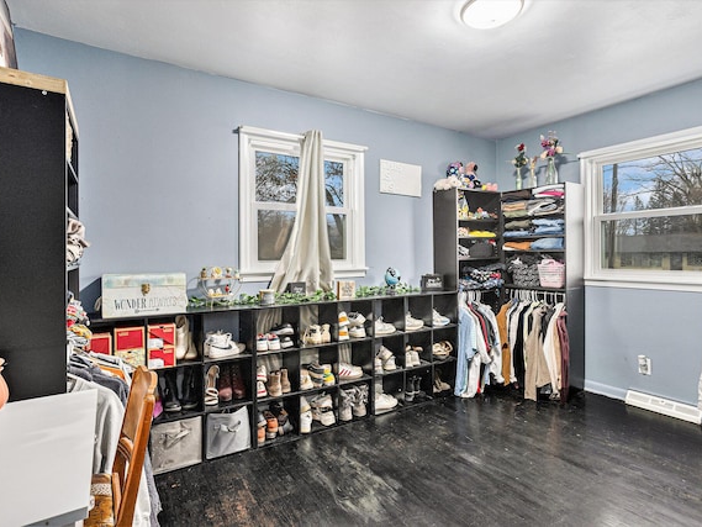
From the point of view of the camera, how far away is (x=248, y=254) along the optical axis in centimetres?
307

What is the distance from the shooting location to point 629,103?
3.37m

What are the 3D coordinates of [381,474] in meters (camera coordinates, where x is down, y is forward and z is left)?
(1.21, 2.34, -0.18)

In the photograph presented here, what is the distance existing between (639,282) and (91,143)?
416 centimetres

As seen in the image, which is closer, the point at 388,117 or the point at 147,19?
the point at 147,19

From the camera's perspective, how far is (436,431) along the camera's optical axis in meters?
2.90

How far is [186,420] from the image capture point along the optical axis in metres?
2.46

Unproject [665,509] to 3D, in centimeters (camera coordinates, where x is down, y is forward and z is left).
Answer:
(120, 197, -154)

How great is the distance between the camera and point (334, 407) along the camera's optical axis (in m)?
3.04

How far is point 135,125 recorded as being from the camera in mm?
2634

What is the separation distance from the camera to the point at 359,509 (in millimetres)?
2025

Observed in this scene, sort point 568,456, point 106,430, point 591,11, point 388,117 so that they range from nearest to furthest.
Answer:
point 106,430 < point 591,11 < point 568,456 < point 388,117

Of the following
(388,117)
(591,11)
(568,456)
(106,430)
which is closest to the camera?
(106,430)

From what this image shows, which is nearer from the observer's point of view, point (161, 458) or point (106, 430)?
point (106, 430)

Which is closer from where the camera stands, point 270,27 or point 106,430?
point 106,430

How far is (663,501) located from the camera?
203cm

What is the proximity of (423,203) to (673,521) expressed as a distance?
113 inches

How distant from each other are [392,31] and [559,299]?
9.15ft

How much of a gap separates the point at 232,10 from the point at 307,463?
8.48 ft

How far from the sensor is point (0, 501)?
761 mm

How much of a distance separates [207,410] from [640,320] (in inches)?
135

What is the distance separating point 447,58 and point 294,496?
2.77 meters

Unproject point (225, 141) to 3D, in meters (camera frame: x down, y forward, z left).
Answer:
(-0.88, 2.94, 0.90)
